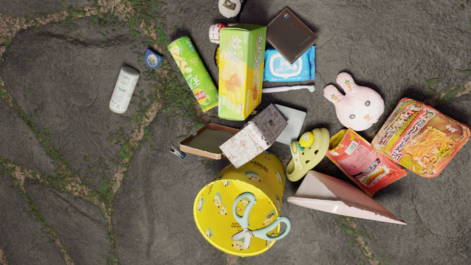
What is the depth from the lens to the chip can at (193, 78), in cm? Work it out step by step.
Edges: (176, 39), (212, 108)
Real size across the line of sight ≈ 22.7 cm
Size in the image = √((212 − 176)² + (108 − 39)²) = 78 px
Focal length ≈ 340 px
Depth = focal length × real size / size in the image = 340 × 22.7 / 78 = 98.9 cm
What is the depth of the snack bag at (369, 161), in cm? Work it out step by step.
Edges: (331, 136), (392, 182)
Real size across the line of sight ≈ 21.3 cm
Size in the image = √((392 − 331)² + (182 − 136)²) = 76 px
Depth = focal length × real size / size in the image = 340 × 21.3 / 76 = 95.3 cm
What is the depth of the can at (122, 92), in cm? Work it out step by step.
Edges: (131, 67), (116, 113)
Real size across the line of sight ≈ 15.3 cm
Size in the image = √((131 − 116)² + (113 − 67)²) = 48 px
Depth = focal length × real size / size in the image = 340 × 15.3 / 48 = 108.4 cm
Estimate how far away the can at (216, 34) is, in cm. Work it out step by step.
Edges: (214, 43), (254, 24)
Real size across the line of sight ≈ 12.1 cm
Size in the image = √((254 − 214)² + (43 − 24)²) = 44 px
Depth = focal length × real size / size in the image = 340 × 12.1 / 44 = 93.5 cm
